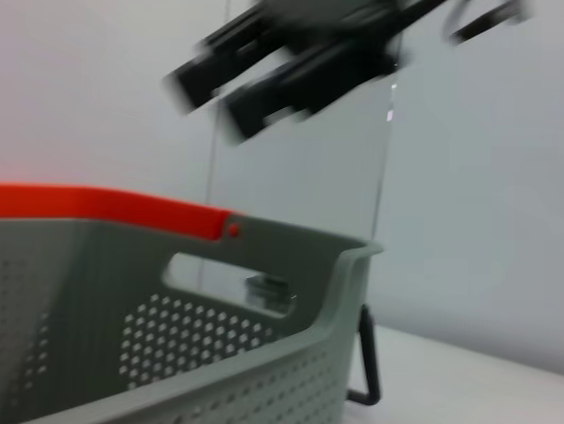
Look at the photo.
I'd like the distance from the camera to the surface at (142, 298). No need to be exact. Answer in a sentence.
The camera is 48cm from the surface at (142, 298).

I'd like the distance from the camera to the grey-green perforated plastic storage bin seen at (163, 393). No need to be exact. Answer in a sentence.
The camera is 21cm from the grey-green perforated plastic storage bin seen at (163, 393).

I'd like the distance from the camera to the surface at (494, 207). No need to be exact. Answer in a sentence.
The camera is 90cm from the surface at (494, 207).

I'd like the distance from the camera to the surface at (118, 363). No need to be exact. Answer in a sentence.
The camera is 49cm from the surface at (118, 363).

